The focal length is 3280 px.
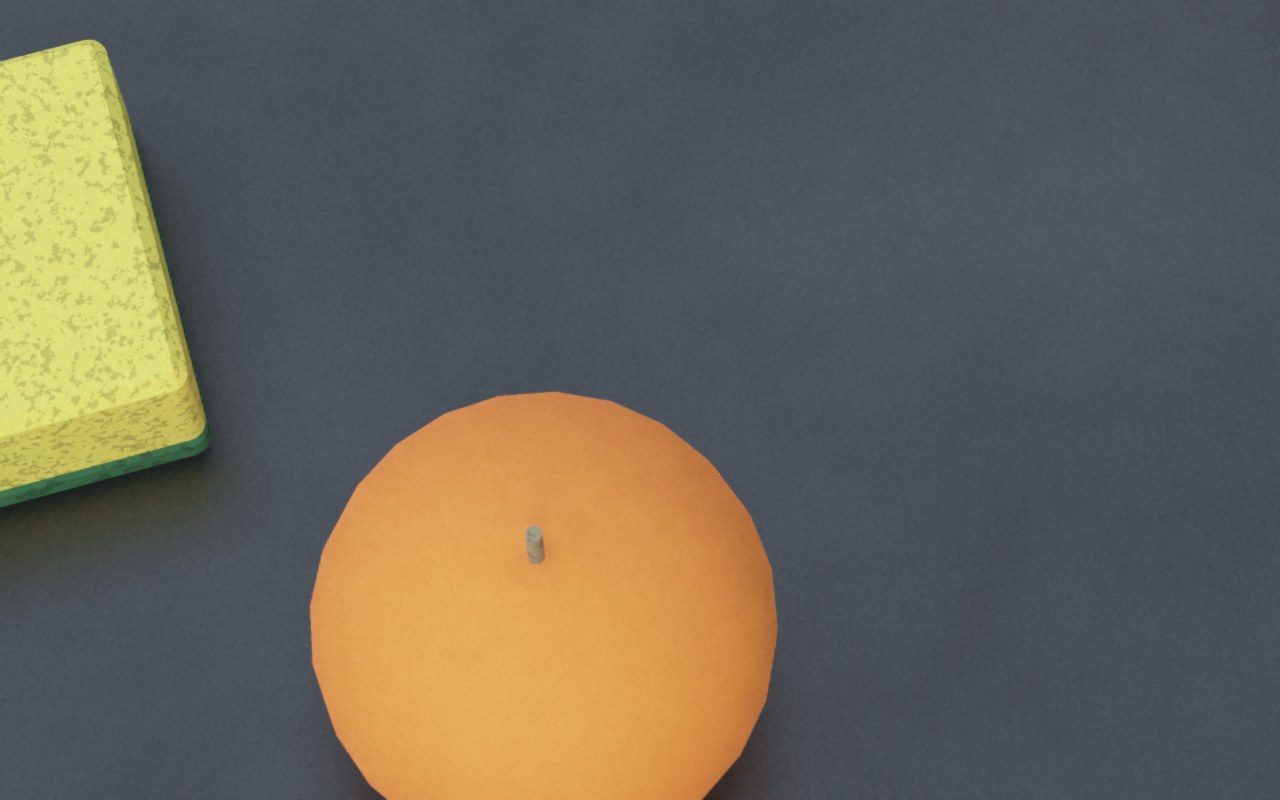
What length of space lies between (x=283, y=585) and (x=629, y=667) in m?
0.09

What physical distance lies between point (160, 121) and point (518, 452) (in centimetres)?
12.5

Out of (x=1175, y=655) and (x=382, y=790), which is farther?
(x=1175, y=655)

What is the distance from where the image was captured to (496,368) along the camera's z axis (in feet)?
1.82

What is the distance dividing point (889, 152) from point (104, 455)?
0.14 metres

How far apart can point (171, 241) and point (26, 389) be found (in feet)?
0.18

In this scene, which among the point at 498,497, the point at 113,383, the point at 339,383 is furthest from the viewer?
the point at 339,383

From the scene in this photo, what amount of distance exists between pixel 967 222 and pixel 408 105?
0.327 feet

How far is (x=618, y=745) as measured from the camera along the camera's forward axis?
47.5cm

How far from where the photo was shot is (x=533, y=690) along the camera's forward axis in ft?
1.54

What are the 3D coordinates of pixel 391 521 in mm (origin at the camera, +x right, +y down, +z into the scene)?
(-37, 18, 483)

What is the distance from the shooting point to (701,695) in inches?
18.88

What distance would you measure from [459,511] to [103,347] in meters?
0.08

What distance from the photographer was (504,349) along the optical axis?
557mm

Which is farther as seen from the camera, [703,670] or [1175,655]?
[1175,655]

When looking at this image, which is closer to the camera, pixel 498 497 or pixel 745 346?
pixel 498 497

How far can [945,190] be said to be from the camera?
0.57m

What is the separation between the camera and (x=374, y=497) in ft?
1.61

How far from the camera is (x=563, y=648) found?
47.1 cm

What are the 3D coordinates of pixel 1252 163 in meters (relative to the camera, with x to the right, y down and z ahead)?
(0.106, -0.041, 0.569)

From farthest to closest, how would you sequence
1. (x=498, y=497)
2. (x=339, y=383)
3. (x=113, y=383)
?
(x=339, y=383) → (x=113, y=383) → (x=498, y=497)

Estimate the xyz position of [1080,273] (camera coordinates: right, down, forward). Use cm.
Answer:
(7.6, -2.2, 56.2)

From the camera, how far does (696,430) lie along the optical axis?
0.55 meters
